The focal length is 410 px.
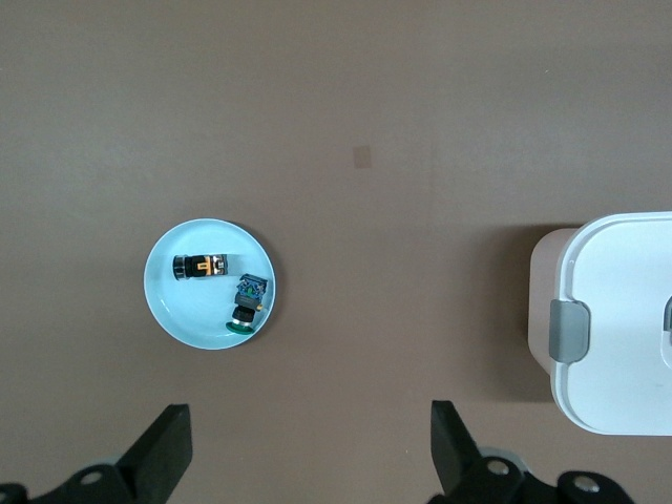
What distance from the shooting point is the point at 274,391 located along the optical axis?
0.597 metres

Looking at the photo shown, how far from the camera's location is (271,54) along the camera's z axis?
53.8 cm

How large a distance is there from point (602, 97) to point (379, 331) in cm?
43.2

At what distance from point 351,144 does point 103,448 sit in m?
0.589

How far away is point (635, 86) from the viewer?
20.79 inches

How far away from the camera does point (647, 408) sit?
424 millimetres

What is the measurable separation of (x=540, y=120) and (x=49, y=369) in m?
0.787

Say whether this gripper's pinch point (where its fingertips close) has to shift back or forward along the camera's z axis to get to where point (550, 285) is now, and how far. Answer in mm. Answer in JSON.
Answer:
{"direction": "forward", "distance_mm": 274}

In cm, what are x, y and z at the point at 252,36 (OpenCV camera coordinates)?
(-11.5, -29.2, 53.6)

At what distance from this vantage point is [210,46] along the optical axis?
1.770ft

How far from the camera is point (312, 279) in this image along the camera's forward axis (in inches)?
22.65

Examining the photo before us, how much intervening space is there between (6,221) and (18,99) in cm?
17.1

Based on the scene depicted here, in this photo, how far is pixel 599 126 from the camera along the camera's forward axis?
0.536 metres

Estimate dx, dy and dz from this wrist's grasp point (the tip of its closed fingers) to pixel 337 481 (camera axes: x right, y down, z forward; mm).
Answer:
(8, 278, 447)

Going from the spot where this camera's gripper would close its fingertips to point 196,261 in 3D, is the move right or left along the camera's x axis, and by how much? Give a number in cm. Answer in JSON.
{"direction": "left", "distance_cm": 17.9}

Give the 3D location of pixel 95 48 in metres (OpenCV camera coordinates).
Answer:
(-0.330, -0.281, 0.545)

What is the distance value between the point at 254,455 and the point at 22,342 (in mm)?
385

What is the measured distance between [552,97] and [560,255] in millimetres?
246

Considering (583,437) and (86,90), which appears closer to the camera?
(86,90)

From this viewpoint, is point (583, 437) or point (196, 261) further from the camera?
point (583, 437)

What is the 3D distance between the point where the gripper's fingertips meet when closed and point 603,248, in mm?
371

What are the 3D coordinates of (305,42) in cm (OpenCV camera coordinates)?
(-4.5, -28.3, 53.5)

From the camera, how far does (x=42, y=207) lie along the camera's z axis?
1.885ft

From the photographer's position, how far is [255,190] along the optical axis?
0.562 metres
